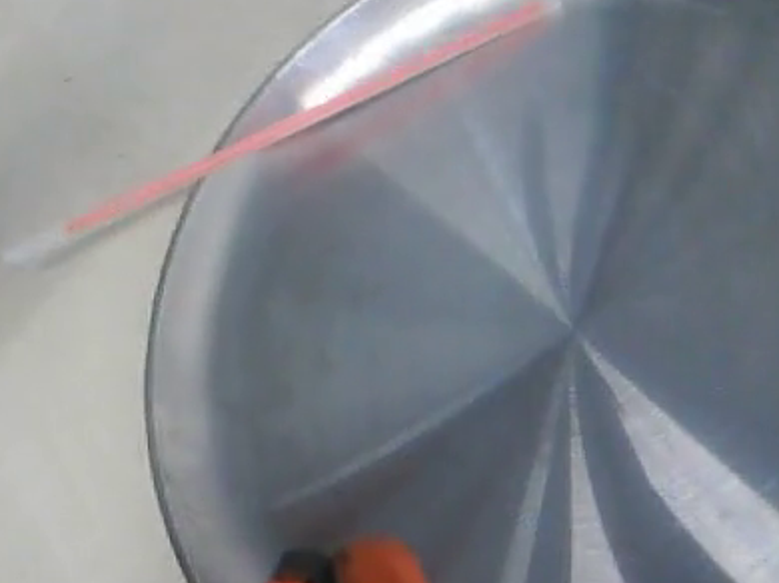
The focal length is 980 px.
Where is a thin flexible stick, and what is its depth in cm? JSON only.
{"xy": [40, 250], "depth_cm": 36.5}
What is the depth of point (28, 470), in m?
0.339
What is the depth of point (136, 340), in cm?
33.7
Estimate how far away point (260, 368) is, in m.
0.307
